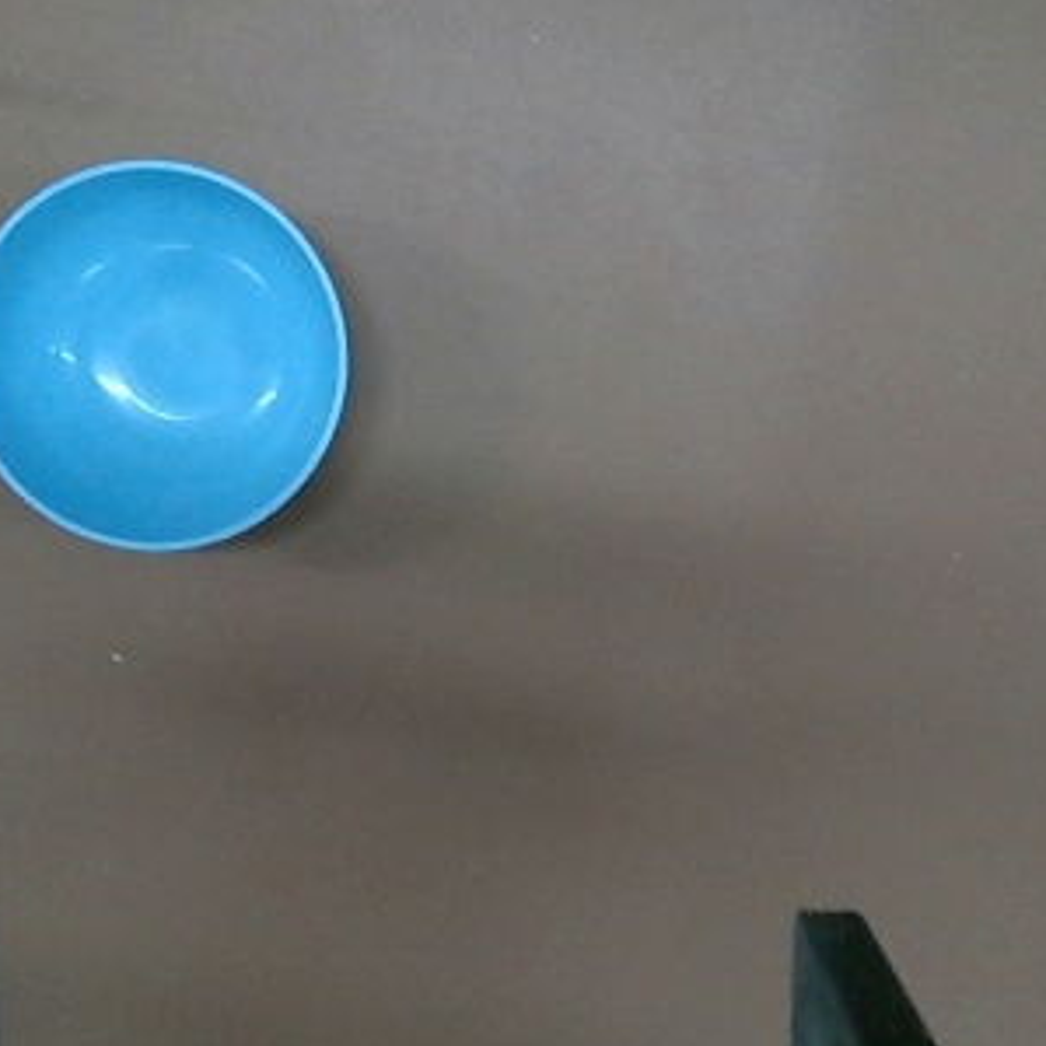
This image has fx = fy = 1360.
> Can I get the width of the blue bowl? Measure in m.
0.134 meters.
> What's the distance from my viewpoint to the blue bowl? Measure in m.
0.499 meters.
